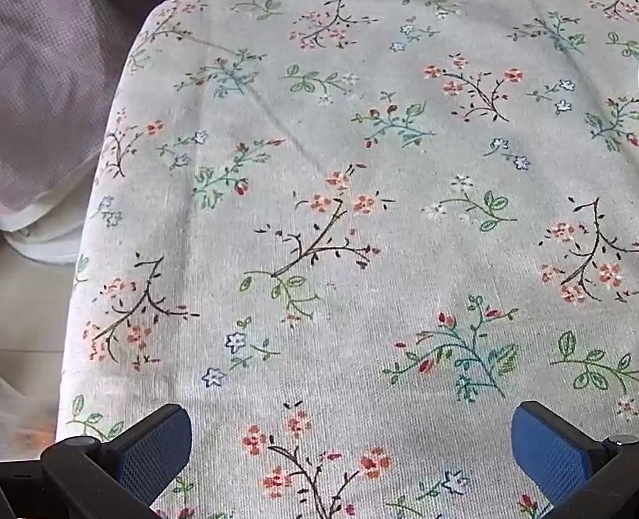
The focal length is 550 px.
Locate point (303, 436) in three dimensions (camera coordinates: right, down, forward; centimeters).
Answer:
(-0.6, 6.5, 19.5)

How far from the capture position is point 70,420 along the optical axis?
0.211 metres

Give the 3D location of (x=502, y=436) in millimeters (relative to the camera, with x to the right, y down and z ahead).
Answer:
(66, 64, 184)

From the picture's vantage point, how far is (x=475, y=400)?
193mm

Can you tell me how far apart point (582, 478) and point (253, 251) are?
0.178m

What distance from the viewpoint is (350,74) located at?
300 mm

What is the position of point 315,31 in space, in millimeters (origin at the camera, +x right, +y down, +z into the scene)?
(-4, -146, 328)

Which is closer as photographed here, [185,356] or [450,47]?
[185,356]

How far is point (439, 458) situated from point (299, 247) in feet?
0.359

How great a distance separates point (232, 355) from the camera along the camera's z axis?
0.711ft

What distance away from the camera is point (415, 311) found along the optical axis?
21.7 cm

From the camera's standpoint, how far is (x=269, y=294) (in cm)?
23.1

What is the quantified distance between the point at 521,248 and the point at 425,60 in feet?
0.442

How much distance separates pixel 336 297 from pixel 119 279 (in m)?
0.101

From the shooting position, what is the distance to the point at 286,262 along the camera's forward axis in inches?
9.40

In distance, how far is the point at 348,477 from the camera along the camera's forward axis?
0.184 metres

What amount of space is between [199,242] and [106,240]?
0.165 ft

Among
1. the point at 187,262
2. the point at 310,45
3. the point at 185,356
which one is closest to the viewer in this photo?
the point at 185,356

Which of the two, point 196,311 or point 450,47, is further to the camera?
point 450,47

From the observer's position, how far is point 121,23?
0.481 m

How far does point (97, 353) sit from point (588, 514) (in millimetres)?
206

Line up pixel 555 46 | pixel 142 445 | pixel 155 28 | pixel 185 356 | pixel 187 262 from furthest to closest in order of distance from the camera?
pixel 155 28
pixel 555 46
pixel 187 262
pixel 185 356
pixel 142 445

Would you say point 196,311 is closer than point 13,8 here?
Yes
